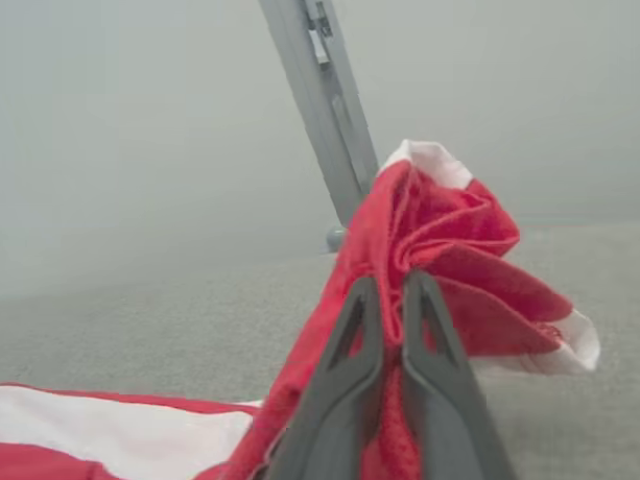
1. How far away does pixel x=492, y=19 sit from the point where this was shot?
Approximately 18.3in.
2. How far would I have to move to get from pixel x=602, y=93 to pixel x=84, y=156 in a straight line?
Approximately 25.4in.
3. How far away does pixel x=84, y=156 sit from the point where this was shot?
The camera is 28.4in from pixel x=84, y=156.
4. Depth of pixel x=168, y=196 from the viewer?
The camera is 28.2in from pixel x=168, y=196.
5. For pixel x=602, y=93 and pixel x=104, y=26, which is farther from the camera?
Pixel x=104, y=26 is deeper.
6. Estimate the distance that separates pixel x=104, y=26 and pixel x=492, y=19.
I'd say 17.2in.
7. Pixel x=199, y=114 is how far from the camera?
Looks like 24.8in.
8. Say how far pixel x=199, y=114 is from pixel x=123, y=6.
Best guess: 5.6in.
